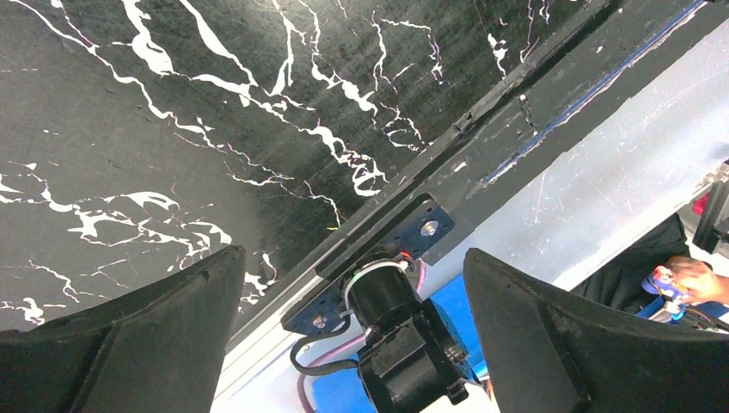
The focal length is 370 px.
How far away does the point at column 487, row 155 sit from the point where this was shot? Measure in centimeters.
Looking through the camera, the point at column 487, row 155 is about 34.6 centimeters away.
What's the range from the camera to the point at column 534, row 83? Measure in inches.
In camera coordinates, the point at column 534, row 83 has a depth of 12.2 inches.
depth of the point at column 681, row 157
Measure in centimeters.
The point at column 681, row 157 is at a depth of 53.7 centimeters.
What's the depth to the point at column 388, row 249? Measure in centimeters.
Along the camera's viewing axis, the point at column 388, row 249 is 37.0 centimeters out.
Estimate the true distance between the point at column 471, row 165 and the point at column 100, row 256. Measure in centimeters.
distance from the point at column 471, row 165 to the point at column 100, row 256 is roughly 30.1 centimeters
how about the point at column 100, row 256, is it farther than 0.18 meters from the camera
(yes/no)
Yes.
